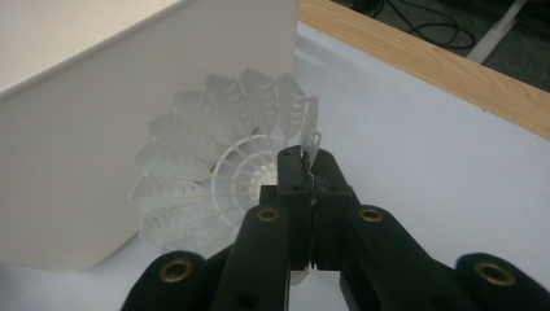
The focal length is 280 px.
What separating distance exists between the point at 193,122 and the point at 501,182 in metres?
0.250

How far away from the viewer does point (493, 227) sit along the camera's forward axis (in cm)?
21.4

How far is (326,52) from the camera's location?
1.061 feet

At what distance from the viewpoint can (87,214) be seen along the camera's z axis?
0.154 m

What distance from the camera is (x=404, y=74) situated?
304 mm

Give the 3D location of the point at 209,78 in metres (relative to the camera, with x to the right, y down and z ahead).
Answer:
(-0.034, -0.040, 0.146)

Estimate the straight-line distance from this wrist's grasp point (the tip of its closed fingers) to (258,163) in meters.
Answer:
0.059

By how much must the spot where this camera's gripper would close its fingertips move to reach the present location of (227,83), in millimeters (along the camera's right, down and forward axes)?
(-34, -44, 36)

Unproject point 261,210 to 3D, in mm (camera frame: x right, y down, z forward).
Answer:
(-3, 15, 75)

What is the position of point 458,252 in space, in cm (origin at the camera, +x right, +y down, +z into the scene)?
(13.4, 7.1, 20.4)

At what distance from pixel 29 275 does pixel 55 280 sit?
0.020 metres

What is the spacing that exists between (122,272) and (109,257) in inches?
0.64

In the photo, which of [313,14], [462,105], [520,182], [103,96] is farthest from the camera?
[313,14]

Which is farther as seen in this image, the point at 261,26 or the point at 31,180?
the point at 261,26

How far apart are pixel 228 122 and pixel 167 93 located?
36mm

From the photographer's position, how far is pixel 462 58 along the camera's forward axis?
13.67 inches

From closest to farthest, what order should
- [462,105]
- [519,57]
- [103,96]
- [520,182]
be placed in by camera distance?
[103,96] → [520,182] → [462,105] → [519,57]

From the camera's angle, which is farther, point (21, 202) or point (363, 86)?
point (363, 86)

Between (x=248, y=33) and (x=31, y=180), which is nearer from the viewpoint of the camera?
(x=31, y=180)

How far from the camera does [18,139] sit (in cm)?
10.0

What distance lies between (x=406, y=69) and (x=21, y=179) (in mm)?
362

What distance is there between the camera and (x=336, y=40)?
33.5 cm

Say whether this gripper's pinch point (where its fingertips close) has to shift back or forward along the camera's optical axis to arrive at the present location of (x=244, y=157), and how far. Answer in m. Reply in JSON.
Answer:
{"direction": "forward", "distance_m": 0.054}

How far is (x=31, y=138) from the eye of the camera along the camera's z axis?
0.103 m

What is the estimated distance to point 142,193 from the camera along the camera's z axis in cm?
14.2

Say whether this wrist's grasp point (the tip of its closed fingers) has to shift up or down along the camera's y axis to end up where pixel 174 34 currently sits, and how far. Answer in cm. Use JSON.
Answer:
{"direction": "up", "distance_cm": 5.9}

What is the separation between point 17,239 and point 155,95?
0.095 metres
